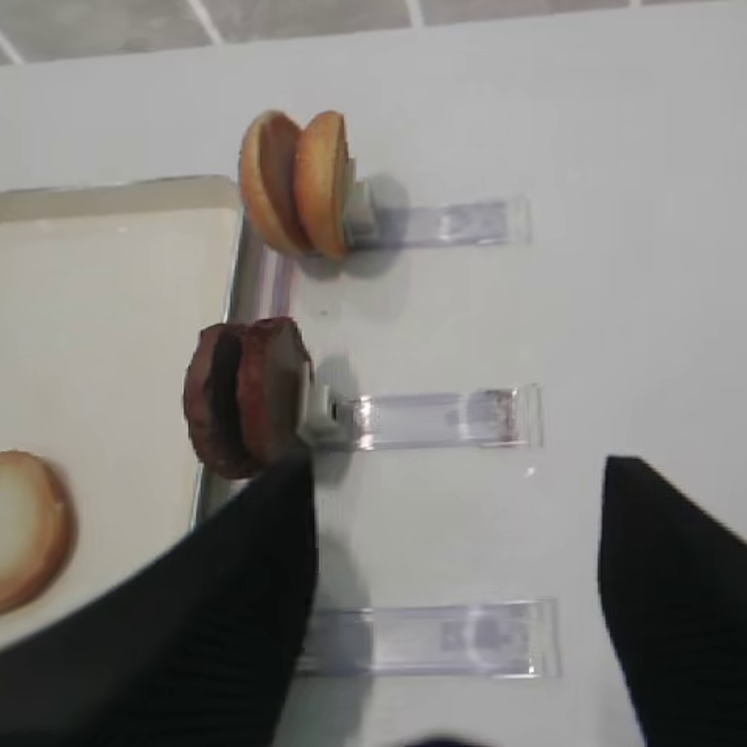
Work out how far left or right the patties @ (248, 394) is from the claw.
(A) left by 107 millimeters (B) right by 107 millimeters
-> A
Is the patties @ (248, 394) beyond where the jaws end up after a 100 millimeters advance along their pointing direction?
(A) Yes (B) No
-> A
